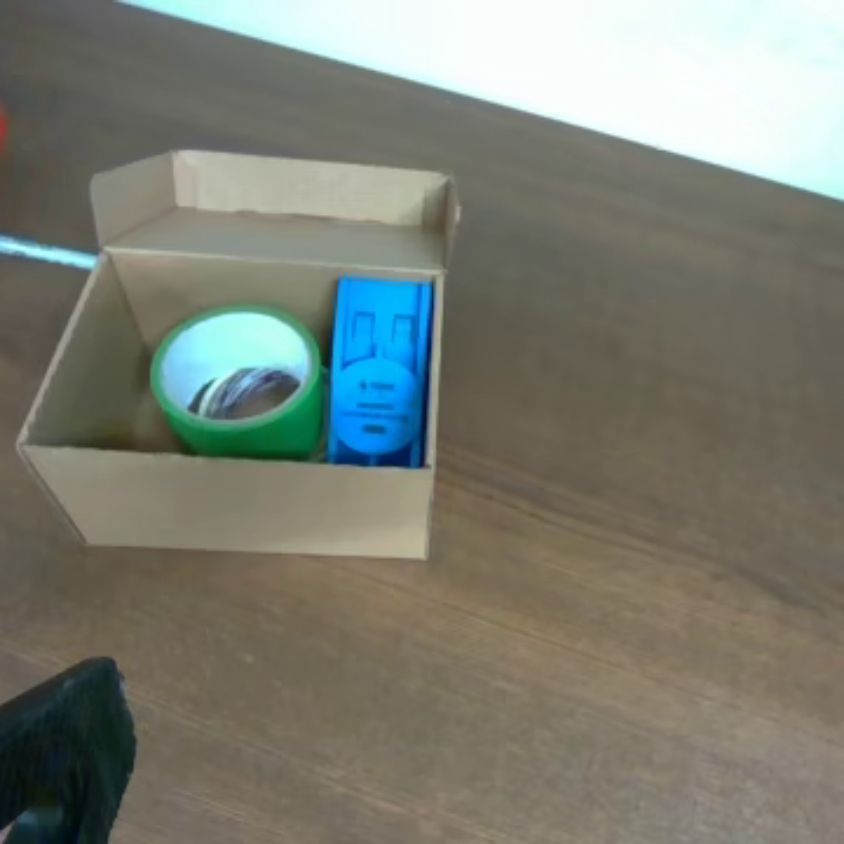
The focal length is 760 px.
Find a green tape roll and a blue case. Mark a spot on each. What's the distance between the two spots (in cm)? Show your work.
Green tape roll: at (237, 366), depth ≈ 44.9 cm
Blue case: at (383, 308), depth ≈ 43.6 cm
Gap across the image ≈ 9.4 cm
Depth gap = 44.9 - 43.6 = 1.3 cm
Straight-line distance = √(gap across the image² + depth gap²) = √(9.4² + 1.3²) = 9.5 cm
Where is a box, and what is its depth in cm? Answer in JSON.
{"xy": [233, 230], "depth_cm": 45.6}
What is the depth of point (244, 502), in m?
0.386
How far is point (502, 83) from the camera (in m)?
0.713
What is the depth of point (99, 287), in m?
0.412
